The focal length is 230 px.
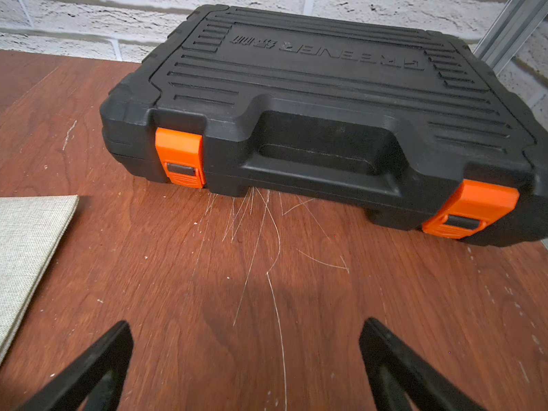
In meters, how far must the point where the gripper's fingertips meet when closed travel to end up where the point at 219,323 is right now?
0.071

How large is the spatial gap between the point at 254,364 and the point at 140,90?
19.9 centimetres

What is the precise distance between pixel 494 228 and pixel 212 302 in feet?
0.714

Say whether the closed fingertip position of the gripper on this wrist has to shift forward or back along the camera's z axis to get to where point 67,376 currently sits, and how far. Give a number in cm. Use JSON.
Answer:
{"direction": "back", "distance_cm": 3.0}

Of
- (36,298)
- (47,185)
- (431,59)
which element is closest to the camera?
(36,298)

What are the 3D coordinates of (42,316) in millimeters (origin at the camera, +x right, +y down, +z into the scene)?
(-155, 70, 139)

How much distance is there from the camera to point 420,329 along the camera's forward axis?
176 millimetres

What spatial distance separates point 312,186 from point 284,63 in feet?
0.396

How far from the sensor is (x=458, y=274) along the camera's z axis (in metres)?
0.206

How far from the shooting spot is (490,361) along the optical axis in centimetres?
17.2

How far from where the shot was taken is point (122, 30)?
1.149 feet

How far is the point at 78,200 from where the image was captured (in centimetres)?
19.0

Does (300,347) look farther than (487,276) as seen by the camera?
No

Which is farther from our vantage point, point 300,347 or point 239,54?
point 239,54

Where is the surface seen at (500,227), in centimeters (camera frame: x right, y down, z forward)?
(16.7, 1.5, 19.3)

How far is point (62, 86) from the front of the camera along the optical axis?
0.284 m

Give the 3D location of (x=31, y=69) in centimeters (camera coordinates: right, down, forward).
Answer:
(-35.7, -18.7, 29.8)

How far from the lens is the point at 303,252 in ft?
0.638

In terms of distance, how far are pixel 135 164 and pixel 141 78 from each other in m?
0.066

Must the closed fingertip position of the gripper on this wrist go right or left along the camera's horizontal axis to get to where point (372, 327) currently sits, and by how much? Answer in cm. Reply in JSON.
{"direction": "right", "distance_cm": 4.5}

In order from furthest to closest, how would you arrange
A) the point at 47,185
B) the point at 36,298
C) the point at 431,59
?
the point at 431,59
the point at 47,185
the point at 36,298

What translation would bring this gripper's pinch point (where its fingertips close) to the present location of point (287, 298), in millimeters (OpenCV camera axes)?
(19, 14, 77)

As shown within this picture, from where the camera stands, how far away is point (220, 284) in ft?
0.556

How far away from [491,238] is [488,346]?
0.076 metres

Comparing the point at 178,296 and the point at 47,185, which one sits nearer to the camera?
the point at 178,296

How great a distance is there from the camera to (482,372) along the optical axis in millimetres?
167

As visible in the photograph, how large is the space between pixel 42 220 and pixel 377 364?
0.798 ft
